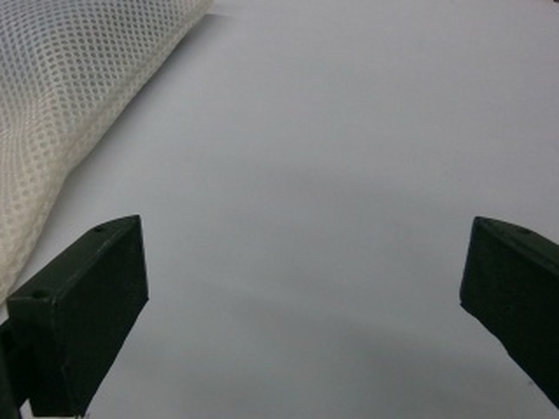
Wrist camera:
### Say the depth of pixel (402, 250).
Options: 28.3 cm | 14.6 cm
14.6 cm

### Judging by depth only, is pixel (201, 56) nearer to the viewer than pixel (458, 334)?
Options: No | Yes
No

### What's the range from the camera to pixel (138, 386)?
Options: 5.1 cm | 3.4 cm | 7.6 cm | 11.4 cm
11.4 cm

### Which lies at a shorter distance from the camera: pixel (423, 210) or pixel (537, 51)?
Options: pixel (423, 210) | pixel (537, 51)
pixel (423, 210)

